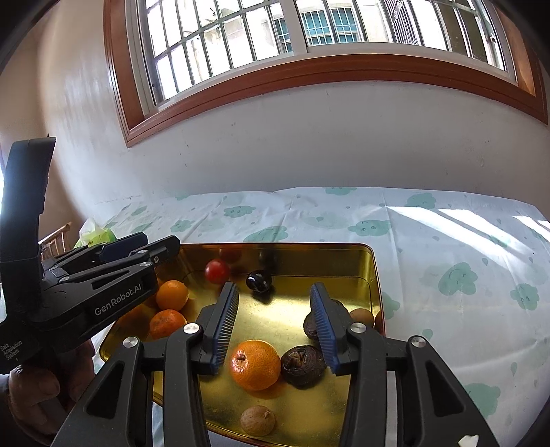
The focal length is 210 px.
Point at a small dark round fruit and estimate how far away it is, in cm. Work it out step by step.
Pixel: (258, 280)
Edge pixels: (248, 275), (270, 286)
Apparent size = √((270 − 248)² + (286 − 275)²) = 25 px
Physical size ≈ 2.7 cm
Depth = focal length × physical size / apparent size = 210 × 2.7 / 25 = 22.7 cm
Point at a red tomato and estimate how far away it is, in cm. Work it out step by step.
Pixel: (216, 272)
Edge pixels: (204, 269), (229, 273)
Apparent size = √((229 − 204)² + (273 − 269)²) = 25 px
Physical size ≈ 3.0 cm
Depth = focal length × physical size / apparent size = 210 × 3.0 / 25 = 25.2 cm
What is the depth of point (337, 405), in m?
0.115
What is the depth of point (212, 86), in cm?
46.2
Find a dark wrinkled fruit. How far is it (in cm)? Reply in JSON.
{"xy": [302, 363], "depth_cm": 13.6}
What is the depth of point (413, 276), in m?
0.196
